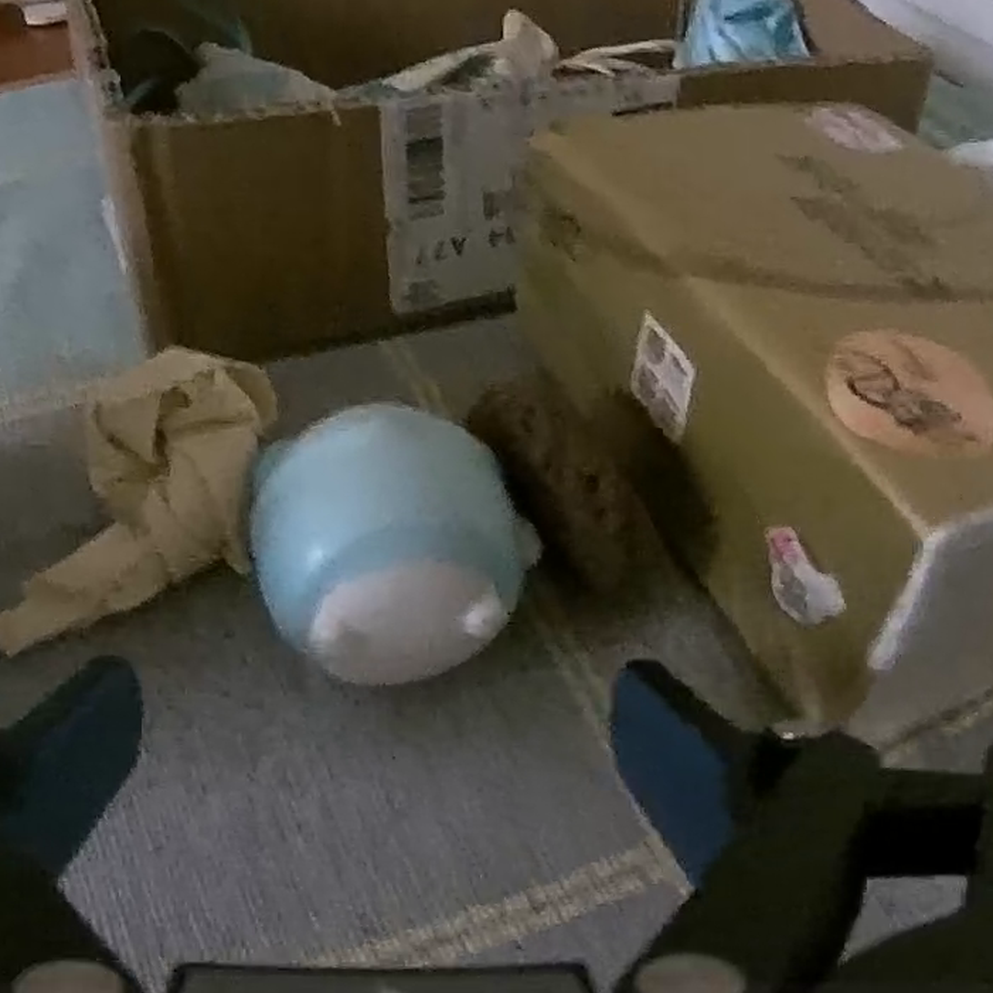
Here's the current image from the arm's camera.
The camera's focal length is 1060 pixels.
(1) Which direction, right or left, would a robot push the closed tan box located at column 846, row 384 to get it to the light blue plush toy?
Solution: left
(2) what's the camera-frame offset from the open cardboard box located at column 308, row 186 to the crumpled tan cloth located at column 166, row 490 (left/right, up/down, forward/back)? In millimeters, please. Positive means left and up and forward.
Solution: [24, -65, -33]
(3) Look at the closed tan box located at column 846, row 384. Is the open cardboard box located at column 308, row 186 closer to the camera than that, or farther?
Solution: farther
